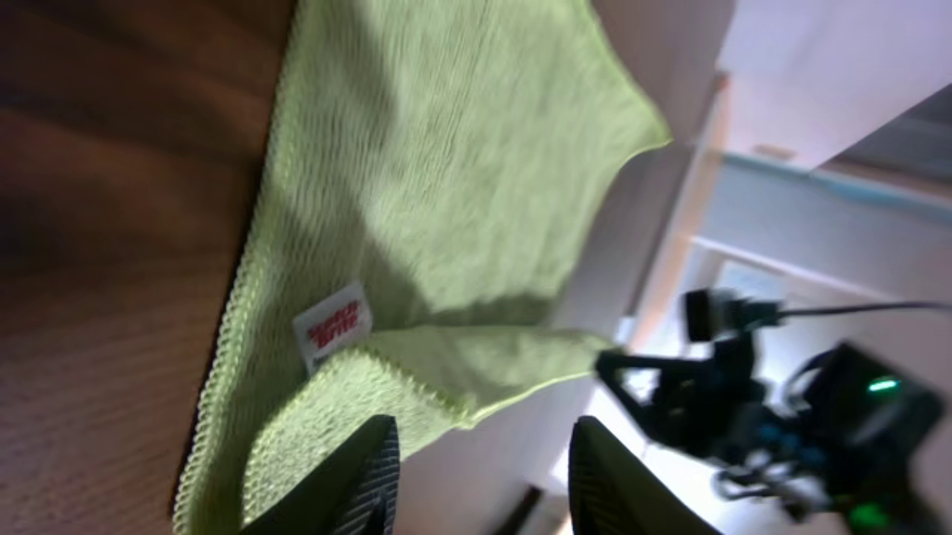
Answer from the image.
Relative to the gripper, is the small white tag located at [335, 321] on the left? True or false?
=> True
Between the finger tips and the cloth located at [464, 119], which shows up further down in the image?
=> The finger tips
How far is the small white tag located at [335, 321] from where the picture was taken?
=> 13.9 cm
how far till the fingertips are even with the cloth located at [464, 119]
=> 10.5 cm
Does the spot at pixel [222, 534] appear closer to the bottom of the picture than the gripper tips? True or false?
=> True
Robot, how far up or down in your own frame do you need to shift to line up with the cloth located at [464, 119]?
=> 4.5 cm up
